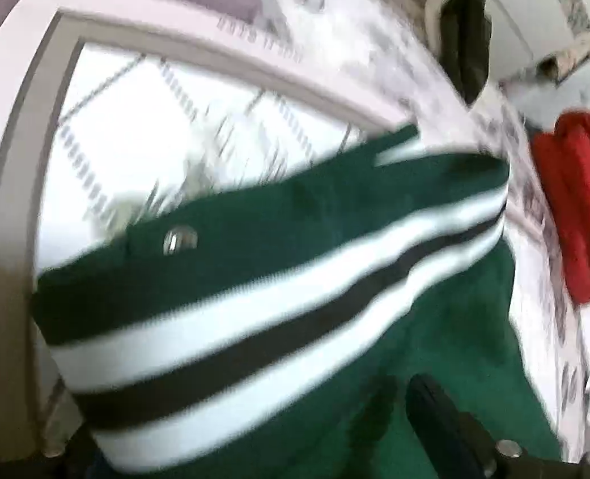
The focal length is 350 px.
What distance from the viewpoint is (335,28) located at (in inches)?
11.05

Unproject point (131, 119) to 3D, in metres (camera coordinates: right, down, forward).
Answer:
(-0.067, -0.052, 0.128)

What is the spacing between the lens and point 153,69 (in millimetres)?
142

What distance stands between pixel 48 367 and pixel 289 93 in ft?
0.62

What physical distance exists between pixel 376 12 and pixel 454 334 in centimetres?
42.1

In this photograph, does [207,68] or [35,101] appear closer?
[35,101]

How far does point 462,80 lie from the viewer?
0.50m

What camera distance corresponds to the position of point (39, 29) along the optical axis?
108mm

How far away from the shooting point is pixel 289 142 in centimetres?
18.1

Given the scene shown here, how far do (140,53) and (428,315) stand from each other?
197 mm

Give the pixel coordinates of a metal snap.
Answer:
(179, 239)

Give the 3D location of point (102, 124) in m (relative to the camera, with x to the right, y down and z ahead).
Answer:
(-0.076, -0.049, 0.119)

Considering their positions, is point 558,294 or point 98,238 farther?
point 558,294

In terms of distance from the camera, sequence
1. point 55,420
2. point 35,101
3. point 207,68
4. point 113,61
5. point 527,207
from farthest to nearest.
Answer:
1. point 527,207
2. point 207,68
3. point 113,61
4. point 35,101
5. point 55,420

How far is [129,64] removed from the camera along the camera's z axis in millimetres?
135

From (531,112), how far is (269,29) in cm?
185.3

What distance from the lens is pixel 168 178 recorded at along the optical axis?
0.13 metres

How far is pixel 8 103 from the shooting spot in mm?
93
